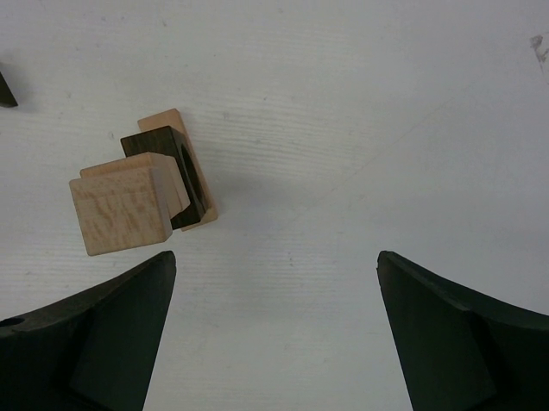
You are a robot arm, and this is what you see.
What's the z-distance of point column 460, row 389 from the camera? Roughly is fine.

Around 0.08 m

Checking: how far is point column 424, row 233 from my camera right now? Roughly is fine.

Around 0.30 m

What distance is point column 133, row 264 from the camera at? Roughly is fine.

Around 0.28 m

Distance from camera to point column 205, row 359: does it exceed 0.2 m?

Yes

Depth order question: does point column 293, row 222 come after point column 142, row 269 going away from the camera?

Yes

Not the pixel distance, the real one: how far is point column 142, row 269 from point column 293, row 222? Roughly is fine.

Around 0.18 m

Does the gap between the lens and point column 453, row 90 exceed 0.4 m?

No

